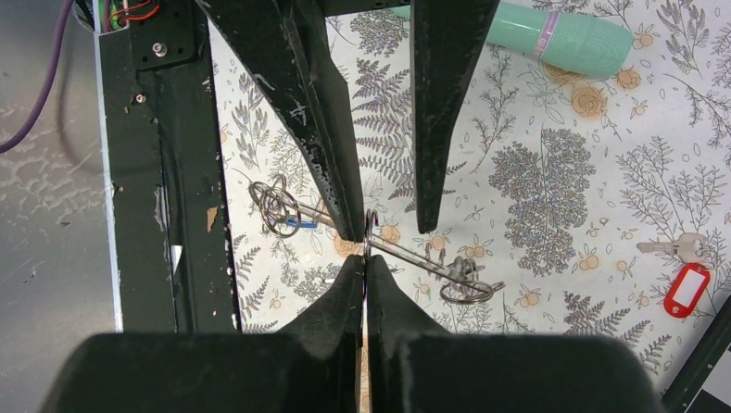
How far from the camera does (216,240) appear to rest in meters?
0.394

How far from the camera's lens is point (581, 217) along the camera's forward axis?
34.7cm

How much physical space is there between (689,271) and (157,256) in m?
0.485

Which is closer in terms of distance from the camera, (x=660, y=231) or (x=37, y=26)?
(x=660, y=231)

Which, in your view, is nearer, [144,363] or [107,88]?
[144,363]

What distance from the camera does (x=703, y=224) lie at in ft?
1.090

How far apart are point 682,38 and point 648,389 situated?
1.441 feet

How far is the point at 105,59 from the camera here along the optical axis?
1.413 ft

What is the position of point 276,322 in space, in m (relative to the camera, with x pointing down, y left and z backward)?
(0.110, 0.084, -0.378)

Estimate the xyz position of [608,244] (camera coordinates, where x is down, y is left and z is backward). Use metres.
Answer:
(0.032, -0.210, -0.342)

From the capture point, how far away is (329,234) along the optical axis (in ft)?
1.243

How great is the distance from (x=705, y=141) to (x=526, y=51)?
0.170 m

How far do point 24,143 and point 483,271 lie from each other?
501 millimetres

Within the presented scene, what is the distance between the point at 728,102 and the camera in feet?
1.110

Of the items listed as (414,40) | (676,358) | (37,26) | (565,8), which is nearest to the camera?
(414,40)

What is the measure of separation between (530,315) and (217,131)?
0.345 m

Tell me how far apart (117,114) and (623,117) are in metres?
0.494

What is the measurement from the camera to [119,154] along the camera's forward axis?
41.7 cm

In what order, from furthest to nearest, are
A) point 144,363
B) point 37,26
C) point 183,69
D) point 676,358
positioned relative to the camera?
point 37,26 → point 183,69 → point 676,358 → point 144,363

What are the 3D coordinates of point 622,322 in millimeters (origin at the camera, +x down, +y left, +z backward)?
(99, -218, -334)

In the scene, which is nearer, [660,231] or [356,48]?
[660,231]

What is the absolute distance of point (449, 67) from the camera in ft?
0.309

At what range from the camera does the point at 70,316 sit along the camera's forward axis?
0.409 m
